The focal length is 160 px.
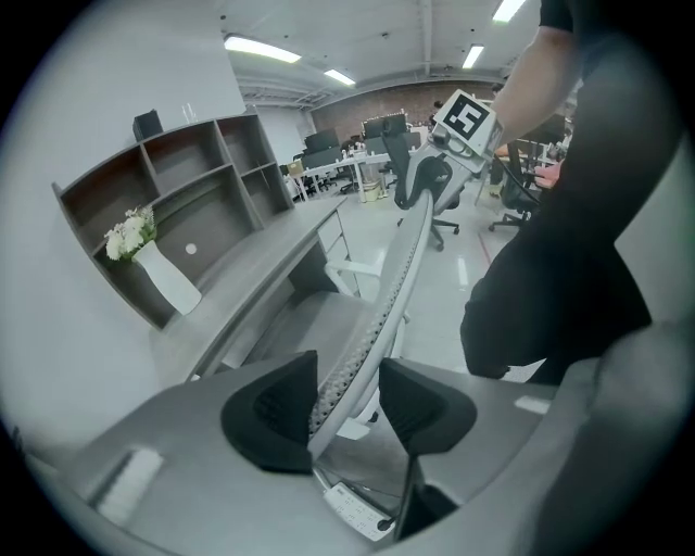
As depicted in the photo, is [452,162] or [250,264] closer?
[452,162]

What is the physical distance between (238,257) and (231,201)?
0.348 m

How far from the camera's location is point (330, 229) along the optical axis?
2.562 feet

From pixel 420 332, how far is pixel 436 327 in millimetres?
105

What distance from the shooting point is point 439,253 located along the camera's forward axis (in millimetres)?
1395

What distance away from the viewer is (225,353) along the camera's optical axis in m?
0.352

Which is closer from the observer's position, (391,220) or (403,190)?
(403,190)

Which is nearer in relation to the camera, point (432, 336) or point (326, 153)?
point (432, 336)

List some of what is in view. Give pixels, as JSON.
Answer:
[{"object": "thin backrest", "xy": [404, 266]}]

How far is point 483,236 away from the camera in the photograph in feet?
4.664

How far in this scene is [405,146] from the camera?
1.288 metres

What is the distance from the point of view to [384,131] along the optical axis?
3.427 ft

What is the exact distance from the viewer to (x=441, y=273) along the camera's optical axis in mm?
1223

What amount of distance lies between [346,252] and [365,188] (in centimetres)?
226.2

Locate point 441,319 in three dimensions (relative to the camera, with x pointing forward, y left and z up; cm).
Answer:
(95.0, -60.4, -27.8)

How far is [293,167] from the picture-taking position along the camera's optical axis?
2.706 metres

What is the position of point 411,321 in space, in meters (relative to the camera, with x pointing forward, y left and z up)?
(0.997, -0.411, -0.293)

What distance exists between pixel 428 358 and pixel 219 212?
1.326 metres
